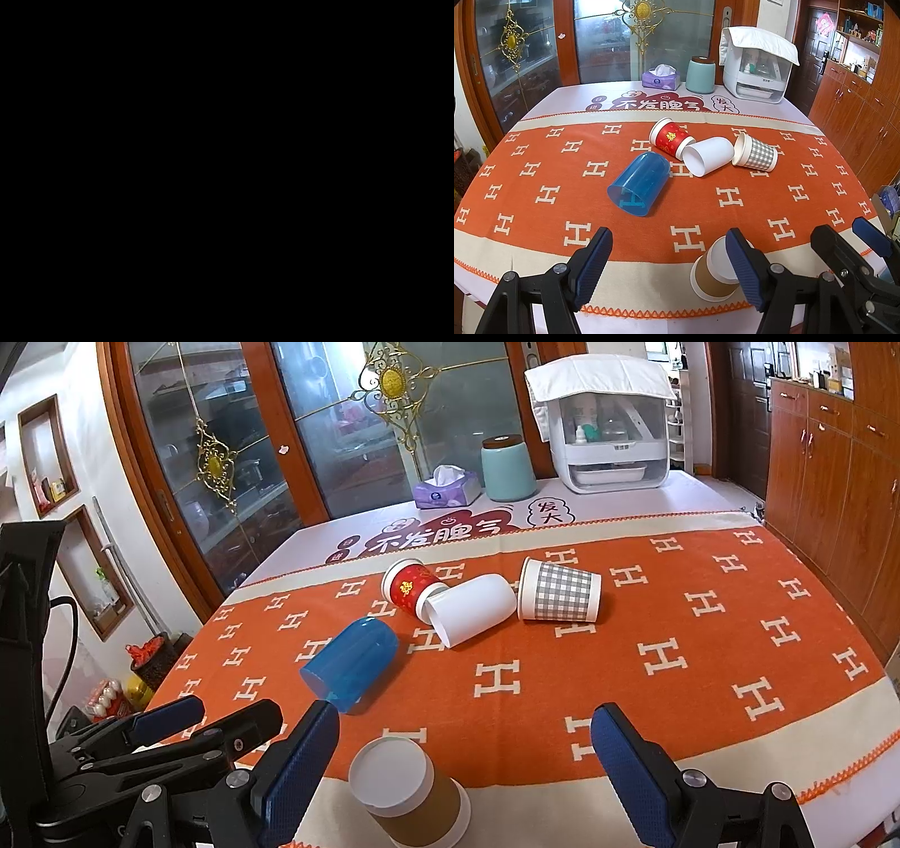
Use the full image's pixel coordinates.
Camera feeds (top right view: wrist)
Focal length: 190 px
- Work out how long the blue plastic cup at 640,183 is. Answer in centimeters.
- about 11.4 cm
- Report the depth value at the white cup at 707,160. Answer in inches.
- about 13.6 in
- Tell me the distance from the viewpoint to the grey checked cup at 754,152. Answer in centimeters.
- about 36.1 cm
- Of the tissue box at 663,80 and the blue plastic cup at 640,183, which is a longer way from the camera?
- the tissue box
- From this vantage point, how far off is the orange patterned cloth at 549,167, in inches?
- about 14.7 in
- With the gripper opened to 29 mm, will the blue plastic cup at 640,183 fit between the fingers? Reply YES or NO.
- NO
